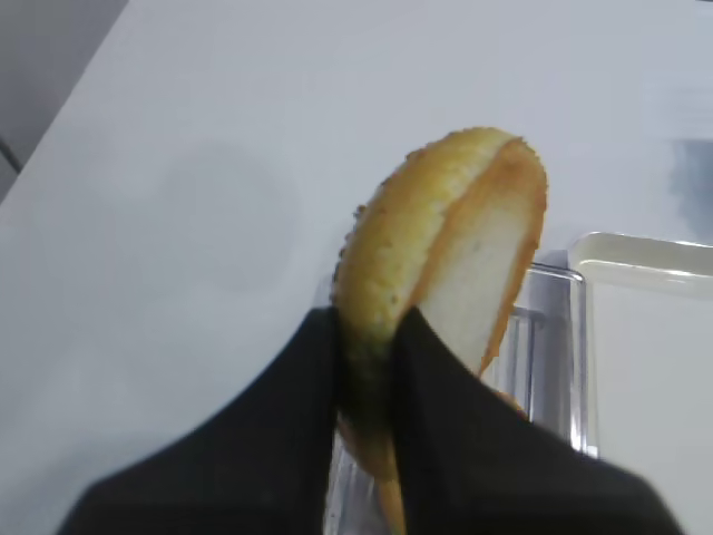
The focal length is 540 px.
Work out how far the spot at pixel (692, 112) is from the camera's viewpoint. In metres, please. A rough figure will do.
Approximately 0.49 m.

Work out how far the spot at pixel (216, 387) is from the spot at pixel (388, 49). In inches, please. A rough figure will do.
Approximately 14 in.

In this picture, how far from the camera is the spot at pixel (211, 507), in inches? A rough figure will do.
Approximately 2 in.

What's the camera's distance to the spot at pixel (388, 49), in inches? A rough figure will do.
Approximately 21 in.

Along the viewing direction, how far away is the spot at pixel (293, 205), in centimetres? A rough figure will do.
Approximately 43 cm.

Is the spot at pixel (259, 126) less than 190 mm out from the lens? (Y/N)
N.

